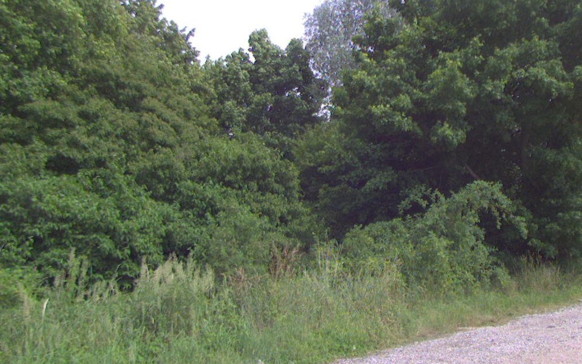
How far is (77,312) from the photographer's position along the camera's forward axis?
271 inches

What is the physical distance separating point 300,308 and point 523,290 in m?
5.96

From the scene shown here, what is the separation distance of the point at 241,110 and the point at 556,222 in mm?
18266

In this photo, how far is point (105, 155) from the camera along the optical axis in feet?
34.4

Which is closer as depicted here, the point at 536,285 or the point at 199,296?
the point at 199,296

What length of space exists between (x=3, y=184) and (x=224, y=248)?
11.3 feet

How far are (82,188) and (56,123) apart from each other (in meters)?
1.70

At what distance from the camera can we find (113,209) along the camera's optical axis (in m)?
9.12

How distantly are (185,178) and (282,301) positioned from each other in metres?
3.69

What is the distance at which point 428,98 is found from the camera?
1239 centimetres

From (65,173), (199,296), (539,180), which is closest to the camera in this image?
(199,296)

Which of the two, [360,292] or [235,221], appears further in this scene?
[235,221]

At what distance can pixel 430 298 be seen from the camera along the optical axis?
9.88m

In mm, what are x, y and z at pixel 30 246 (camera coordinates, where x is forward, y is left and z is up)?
(8795, 3951, -947)

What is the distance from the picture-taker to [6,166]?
30.0 ft

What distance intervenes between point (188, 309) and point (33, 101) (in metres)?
5.44

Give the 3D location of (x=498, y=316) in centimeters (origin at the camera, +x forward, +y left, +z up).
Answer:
(956, -351, -218)

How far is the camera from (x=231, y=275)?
7.68m

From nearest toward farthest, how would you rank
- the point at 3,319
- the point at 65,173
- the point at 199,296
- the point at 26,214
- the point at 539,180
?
the point at 3,319, the point at 199,296, the point at 26,214, the point at 65,173, the point at 539,180

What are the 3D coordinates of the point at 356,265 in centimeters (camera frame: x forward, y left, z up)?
(1079, -125, -152)

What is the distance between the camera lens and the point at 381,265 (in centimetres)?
1039

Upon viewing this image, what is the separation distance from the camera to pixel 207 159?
437 inches

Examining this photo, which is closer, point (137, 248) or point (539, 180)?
point (137, 248)
